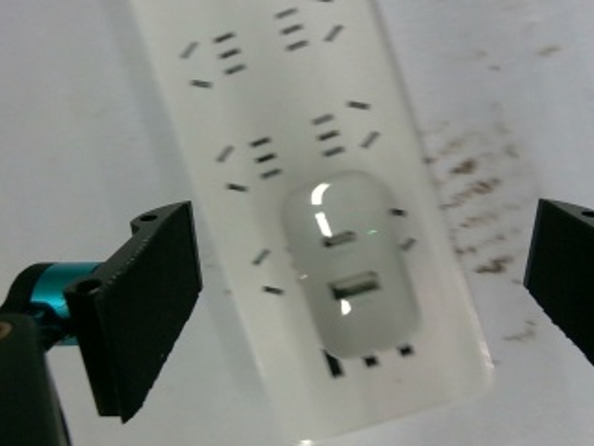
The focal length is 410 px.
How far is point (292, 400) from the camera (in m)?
0.157
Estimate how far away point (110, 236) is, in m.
0.189
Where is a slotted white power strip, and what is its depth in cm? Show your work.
Location: (275, 71)
Edge pixels: (213, 228), (421, 159)
Apparent size = sqrt((421 - 213)**2 + (228 - 159)**2) = 219 px
Physical size ~ 8.3 cm
Distance = focal length * physical size / apparent size = 410 * 8.3 / 219 = 15.5 cm
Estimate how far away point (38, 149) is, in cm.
18.9
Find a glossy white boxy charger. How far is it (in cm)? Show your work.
Location: (346, 253)
Edge pixels: (329, 178), (372, 352)
Apparent size = sqrt((372 - 329)**2 + (352 - 178)**2) = 179 px
Physical size ~ 6.8 cm
Distance = focal length * physical size / apparent size = 410 * 6.8 / 179 = 15.6 cm
